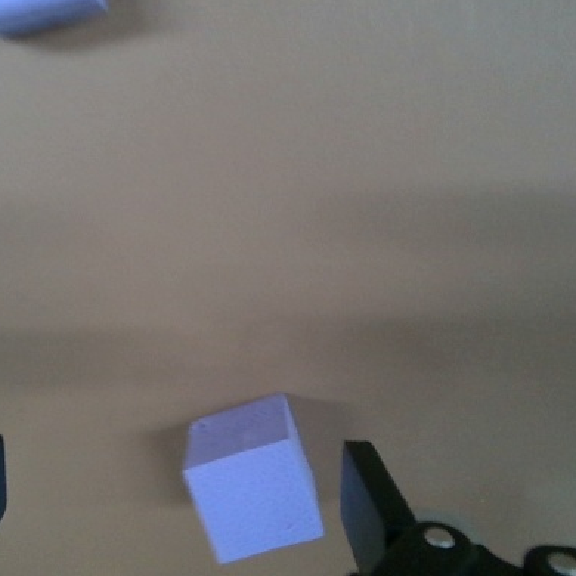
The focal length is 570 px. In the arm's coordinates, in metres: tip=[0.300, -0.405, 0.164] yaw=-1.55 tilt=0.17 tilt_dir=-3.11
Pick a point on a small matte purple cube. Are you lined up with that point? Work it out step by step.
Small matte purple cube: pixel (245, 470)
Where the gripper would land: (190, 282)
Gap right in the picture ≈ 0.027 m
Gap up in the picture ≈ -0.084 m
Picture right, in the arm's axes = (cos(yaw), sin(yaw)) = (cos(-1.55), sin(-1.55)) = (0.021, -1.000)
Picture up, in the arm's axes = (-sin(yaw), cos(yaw)) = (1.000, 0.021)
Move = gap right · picture right + gap up · picture up = 0.027 · (0.021, -1.000) + (-0.084) · (1.000, 0.021) = (-0.083, -0.029) m
Goal = tip + move = (0.300, -0.405) + (-0.083, -0.029) = (0.217, -0.434) m
Length of the move = √((-0.083)² + (-0.029)²) = 0.088 m
Lined up (within 0.02 m)? 0.088 ≥ 0.02, so no
